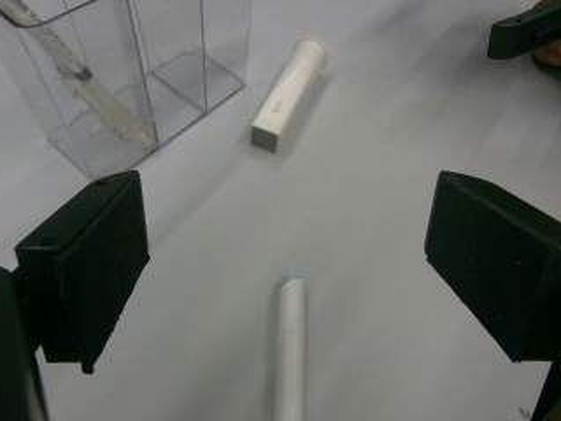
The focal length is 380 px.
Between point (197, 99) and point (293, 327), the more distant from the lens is point (197, 99).
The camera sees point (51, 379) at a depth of 16.4 centimeters.
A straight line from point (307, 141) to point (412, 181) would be 7.1 centimeters long.
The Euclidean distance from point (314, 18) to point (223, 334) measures 26.9 centimeters.
